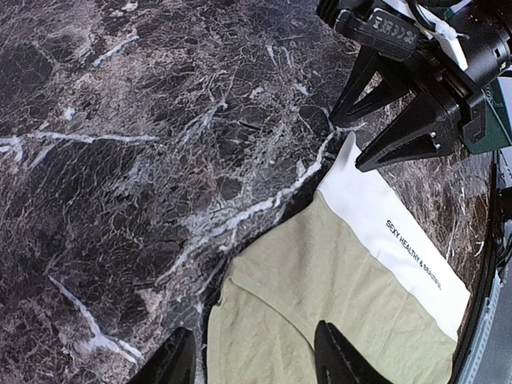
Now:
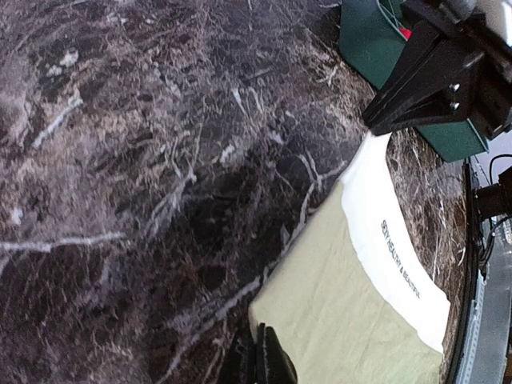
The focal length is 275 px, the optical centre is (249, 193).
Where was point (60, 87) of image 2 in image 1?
[120, 25]
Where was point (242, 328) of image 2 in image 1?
[249, 241]
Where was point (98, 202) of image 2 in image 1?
[140, 111]
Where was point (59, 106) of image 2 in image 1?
[118, 39]
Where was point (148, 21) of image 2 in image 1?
out of view
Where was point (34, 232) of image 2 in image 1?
[81, 127]
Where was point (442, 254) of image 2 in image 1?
[458, 237]
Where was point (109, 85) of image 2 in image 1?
[161, 28]
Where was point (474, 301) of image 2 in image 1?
[487, 298]
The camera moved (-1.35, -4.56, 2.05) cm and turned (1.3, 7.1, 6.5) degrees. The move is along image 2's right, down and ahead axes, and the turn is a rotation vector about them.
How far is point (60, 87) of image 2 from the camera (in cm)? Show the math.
Match in image 1: (120, 25)
Lens distortion: too large to triangulate
Estimated depth: about 13.7 cm
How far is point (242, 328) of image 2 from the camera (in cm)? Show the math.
Match in image 1: (249, 241)
Lens distortion: too large to triangulate
Estimated depth: about 15.3 cm
